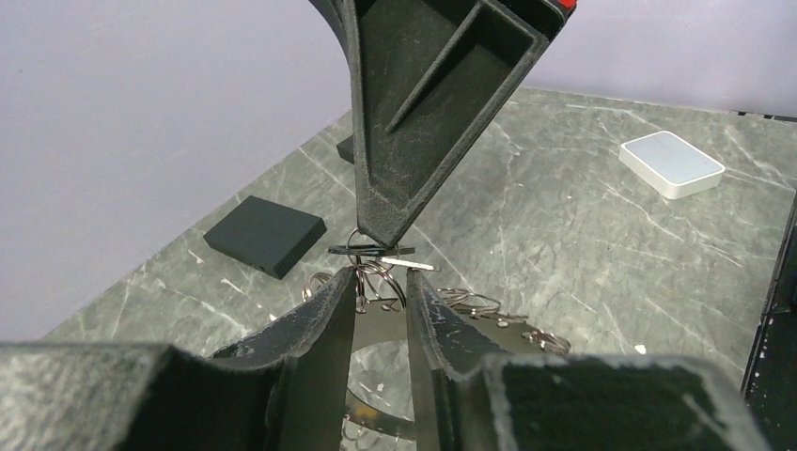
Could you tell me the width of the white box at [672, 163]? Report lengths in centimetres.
It's about 11.1 centimetres across.

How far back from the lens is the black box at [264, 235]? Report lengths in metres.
It's roughly 0.563 metres from the lens.

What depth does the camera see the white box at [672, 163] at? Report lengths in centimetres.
Looks like 49.5 centimetres.

